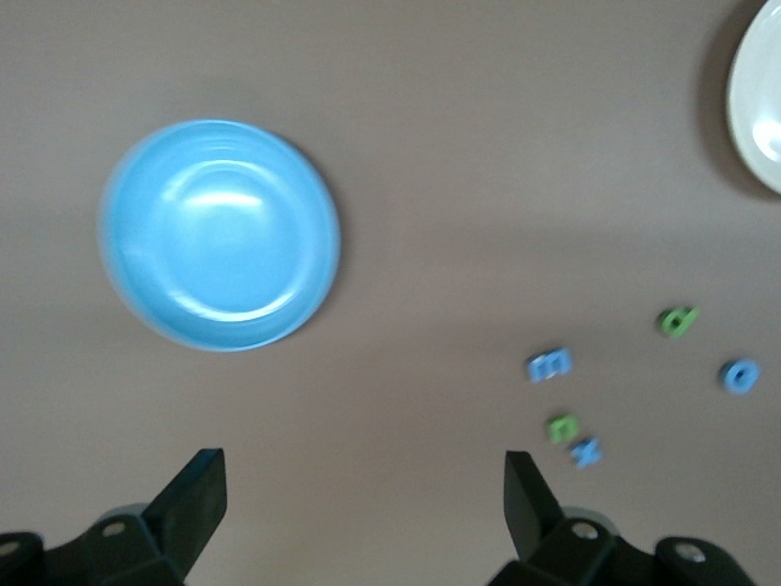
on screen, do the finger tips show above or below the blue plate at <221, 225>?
Below
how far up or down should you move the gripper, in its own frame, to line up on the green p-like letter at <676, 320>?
Up: 15 millimeters
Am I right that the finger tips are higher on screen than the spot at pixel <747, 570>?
Yes
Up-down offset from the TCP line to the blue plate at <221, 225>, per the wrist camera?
Up: 104 millimeters
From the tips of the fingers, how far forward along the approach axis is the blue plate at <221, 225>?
268 millimeters
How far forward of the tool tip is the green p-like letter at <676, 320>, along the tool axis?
297 millimeters
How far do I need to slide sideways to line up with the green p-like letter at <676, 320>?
Right: 285 millimeters
